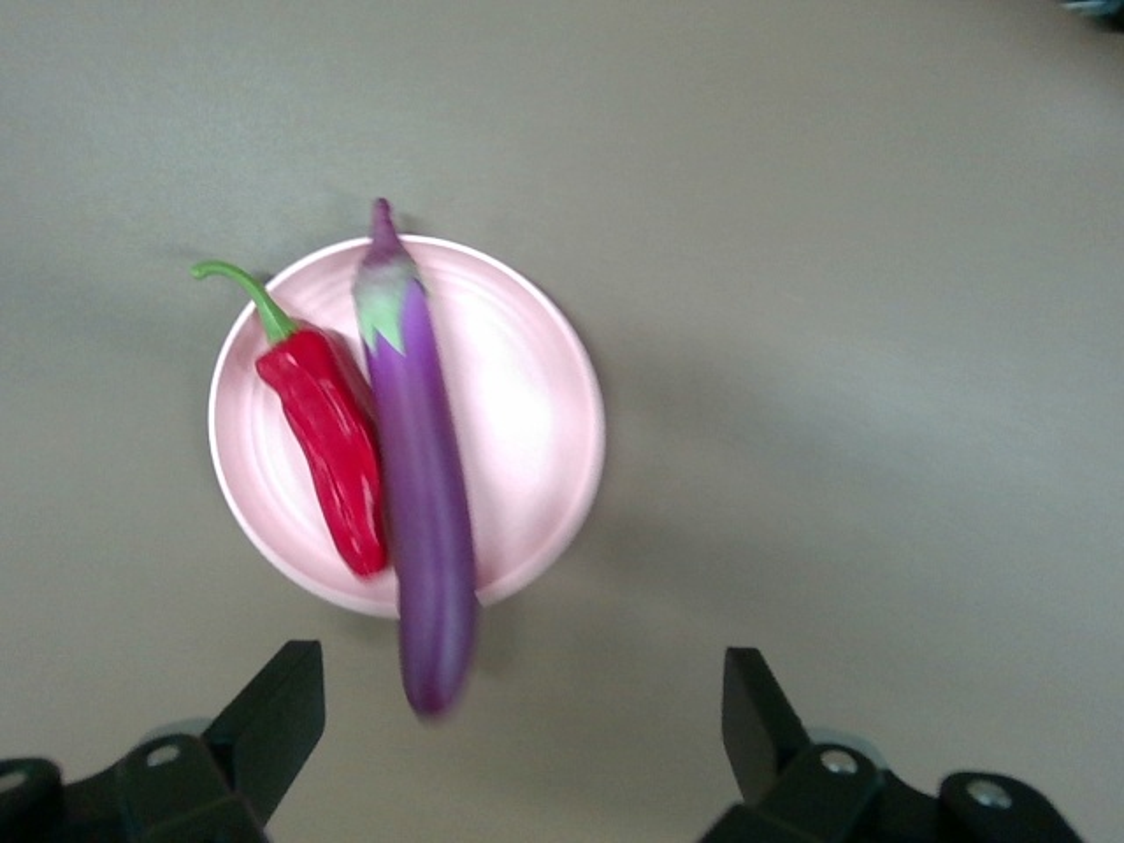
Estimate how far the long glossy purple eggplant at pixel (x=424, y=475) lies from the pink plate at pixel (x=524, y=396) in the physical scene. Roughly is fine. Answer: 8 cm
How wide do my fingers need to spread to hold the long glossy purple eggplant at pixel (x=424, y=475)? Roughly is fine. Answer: 4 cm
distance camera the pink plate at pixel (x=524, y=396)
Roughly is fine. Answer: 38 cm
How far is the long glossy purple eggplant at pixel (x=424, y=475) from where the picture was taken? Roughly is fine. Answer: 33 cm
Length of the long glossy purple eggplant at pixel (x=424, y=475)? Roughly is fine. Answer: 25 cm
